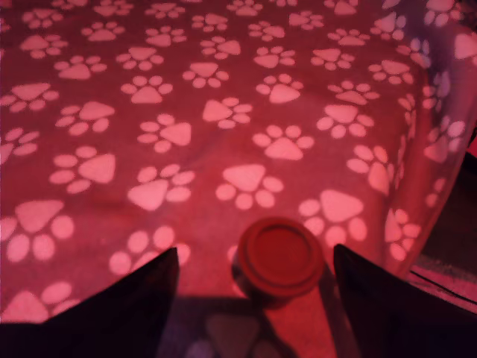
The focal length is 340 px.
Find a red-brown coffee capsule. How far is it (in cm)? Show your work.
Pixel: (279, 256)
Endpoints: (246, 228), (305, 294)
Apparent size = √((305 − 246)² + (294 − 228)²) = 89 px
Actual size ≈ 3.0 cm
Distance from the camera = focal length × actual size / apparent size = 340 × 3.0 / 89 = 11.5 cm
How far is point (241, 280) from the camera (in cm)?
13.9
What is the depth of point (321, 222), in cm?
15.8
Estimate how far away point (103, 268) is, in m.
0.14
